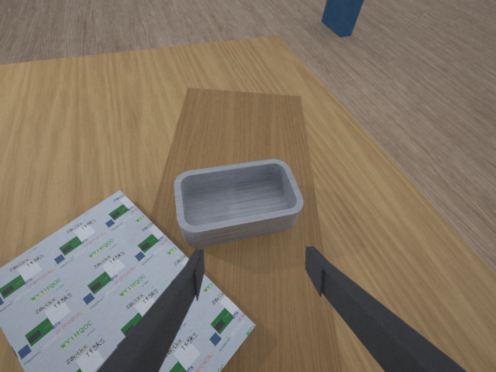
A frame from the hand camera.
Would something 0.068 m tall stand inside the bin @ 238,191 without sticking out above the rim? no
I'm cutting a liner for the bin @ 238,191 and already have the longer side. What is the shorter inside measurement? ~0.069 m
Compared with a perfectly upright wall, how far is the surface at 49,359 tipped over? ~90°
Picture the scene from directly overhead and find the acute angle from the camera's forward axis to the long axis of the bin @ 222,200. ~71°
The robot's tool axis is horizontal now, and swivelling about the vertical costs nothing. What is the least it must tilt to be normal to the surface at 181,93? ~89°
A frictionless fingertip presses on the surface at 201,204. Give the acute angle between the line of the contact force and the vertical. ~0°
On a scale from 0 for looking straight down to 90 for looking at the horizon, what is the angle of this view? ~36°
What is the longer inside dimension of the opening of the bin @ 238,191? ~0.129 m
